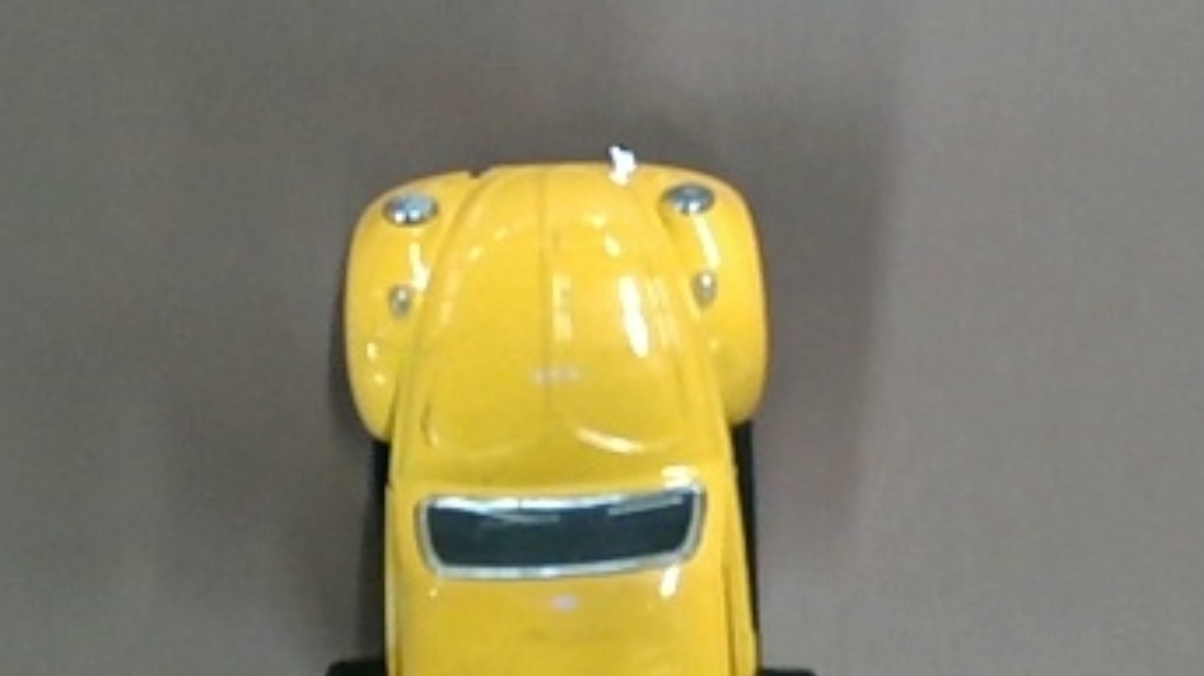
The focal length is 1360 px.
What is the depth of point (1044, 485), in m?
0.180
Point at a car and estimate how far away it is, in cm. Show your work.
Pixel: (558, 330)
Edges: (385, 617), (752, 590)
Size in the image = √((752 − 385)² + (617 − 590)²) = 368 px
Physical size ≈ 3.9 cm
Depth = focal length × physical size ÷ size in the image = 1360 × 3.9 ÷ 368 = 14.4 cm
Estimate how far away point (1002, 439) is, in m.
0.179
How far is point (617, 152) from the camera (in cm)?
15.7
